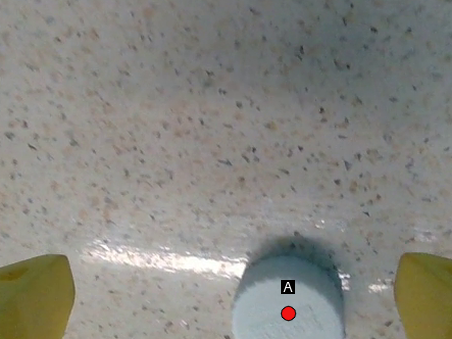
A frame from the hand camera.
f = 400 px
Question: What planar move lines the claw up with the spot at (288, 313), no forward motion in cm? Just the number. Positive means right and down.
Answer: 2.1, 5.2

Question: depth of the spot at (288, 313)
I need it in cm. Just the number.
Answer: 14.3

